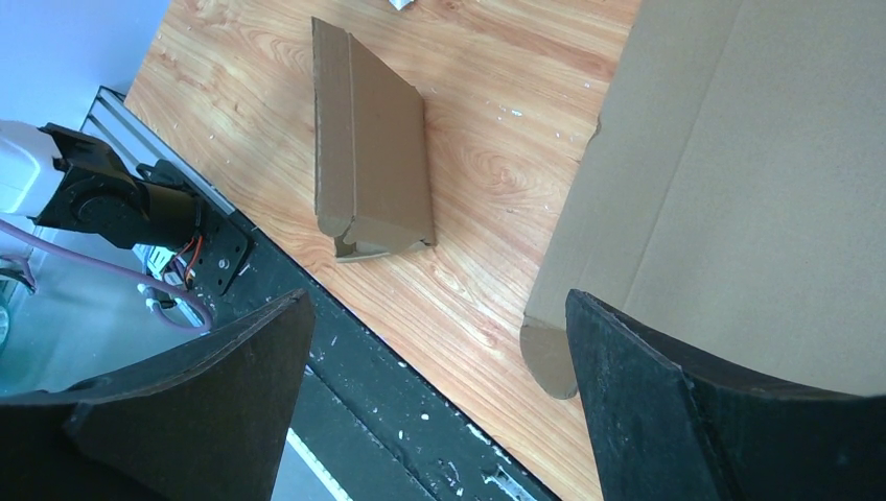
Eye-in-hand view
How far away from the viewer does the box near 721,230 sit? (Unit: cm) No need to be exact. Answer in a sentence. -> The distance between the camera and the box near 721,230 comes out to 27 cm.
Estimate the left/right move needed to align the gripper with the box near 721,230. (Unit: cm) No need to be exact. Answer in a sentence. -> The lateral offset of the box near 721,230 from the gripper fingertips is 18 cm right.
